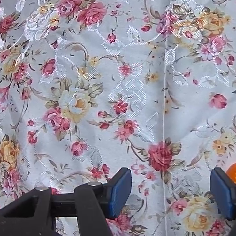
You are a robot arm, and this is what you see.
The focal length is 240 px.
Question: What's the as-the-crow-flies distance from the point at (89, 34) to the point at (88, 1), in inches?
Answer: approx 1.5 inches

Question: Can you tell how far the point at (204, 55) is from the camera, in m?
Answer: Depth: 0.192 meters.

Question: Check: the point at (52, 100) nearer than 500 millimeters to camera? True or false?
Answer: true

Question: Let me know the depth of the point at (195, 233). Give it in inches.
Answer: The camera is 6.7 inches from the point at (195, 233).

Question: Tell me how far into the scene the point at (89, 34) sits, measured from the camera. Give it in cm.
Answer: It's about 21.4 centimeters away.

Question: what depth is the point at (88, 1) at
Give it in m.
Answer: 0.220 meters from the camera.

